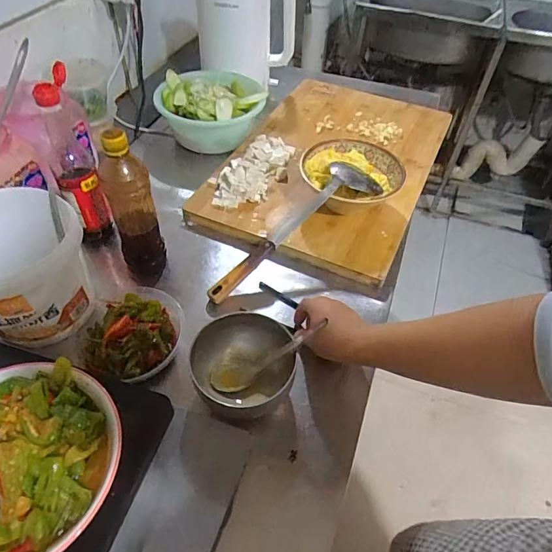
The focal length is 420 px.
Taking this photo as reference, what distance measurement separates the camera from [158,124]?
941 mm

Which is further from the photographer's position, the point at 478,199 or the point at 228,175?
the point at 478,199

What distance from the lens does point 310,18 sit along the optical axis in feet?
5.676

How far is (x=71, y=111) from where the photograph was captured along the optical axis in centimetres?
72.3

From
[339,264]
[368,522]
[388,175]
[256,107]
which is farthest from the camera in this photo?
[368,522]

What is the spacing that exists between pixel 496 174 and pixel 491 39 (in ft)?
1.771

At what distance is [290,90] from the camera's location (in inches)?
41.04

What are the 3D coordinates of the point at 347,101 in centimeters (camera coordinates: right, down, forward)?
(16.4, -40.2, 100.2)

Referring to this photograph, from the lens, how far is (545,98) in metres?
1.650

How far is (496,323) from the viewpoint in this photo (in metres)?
0.370

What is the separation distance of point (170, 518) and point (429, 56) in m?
1.704

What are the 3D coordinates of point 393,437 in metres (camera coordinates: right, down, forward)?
(0.347, 0.479, 1.227)

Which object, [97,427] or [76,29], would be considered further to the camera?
[76,29]

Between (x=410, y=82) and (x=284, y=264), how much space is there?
5.254 ft

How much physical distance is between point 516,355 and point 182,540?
364 mm

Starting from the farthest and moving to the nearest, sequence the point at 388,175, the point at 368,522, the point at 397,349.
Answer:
the point at 368,522, the point at 388,175, the point at 397,349

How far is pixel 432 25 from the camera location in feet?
4.878

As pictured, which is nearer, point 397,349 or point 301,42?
point 397,349

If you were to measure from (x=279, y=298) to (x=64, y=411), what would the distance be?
33.6cm

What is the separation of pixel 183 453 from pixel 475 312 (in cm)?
34.5

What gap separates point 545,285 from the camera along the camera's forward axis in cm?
166.2

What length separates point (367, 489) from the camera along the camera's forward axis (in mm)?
1185

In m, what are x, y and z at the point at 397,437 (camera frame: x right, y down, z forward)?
(0.357, 0.479, 1.228)
